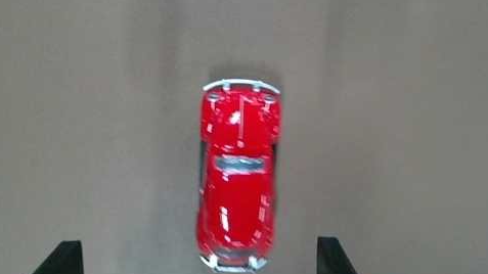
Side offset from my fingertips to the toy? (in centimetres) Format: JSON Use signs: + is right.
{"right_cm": 1.6}
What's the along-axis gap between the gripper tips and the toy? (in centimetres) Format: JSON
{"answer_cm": 5.0}
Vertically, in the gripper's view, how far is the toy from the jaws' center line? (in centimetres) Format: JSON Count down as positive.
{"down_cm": -1.6}
